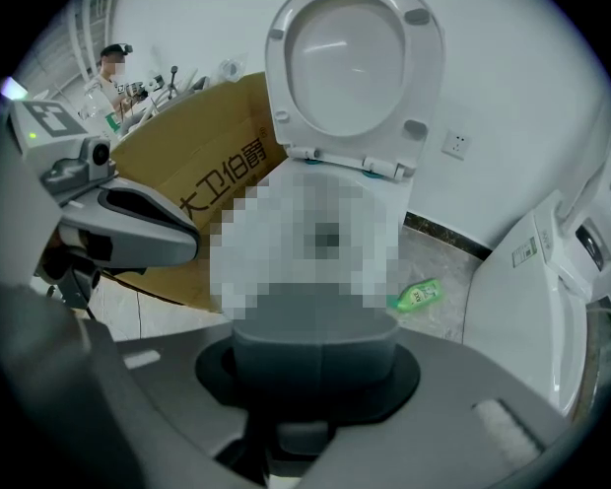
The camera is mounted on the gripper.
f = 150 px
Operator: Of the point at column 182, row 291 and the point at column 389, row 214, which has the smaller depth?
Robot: the point at column 389, row 214
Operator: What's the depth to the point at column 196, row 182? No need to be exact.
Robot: 13 in
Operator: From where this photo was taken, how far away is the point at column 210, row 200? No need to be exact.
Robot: 15 in
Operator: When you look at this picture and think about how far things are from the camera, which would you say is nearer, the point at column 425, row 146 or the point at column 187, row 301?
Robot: the point at column 425, row 146
